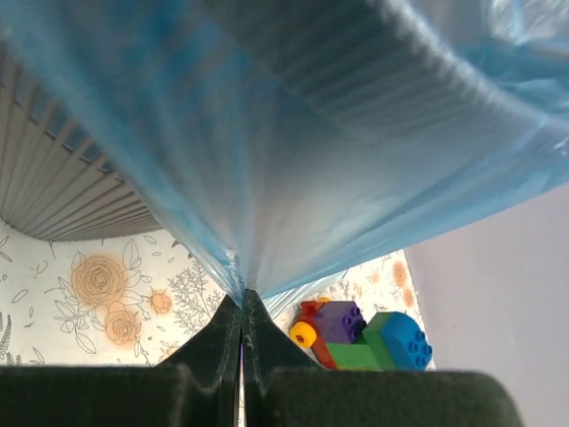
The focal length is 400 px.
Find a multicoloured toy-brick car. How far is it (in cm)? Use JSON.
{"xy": [332, 329], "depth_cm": 40.7}
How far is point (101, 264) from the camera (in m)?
0.319
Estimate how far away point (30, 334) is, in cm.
27.8
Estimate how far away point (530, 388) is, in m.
0.564
